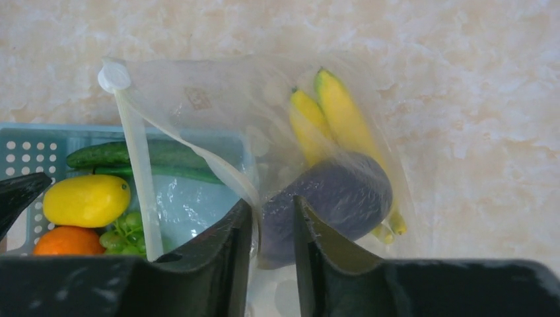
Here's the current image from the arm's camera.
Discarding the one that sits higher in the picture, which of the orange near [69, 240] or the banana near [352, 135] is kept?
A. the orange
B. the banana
A
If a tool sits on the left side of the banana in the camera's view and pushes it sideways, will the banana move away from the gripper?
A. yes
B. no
A
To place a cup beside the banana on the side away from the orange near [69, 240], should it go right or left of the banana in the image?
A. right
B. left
A
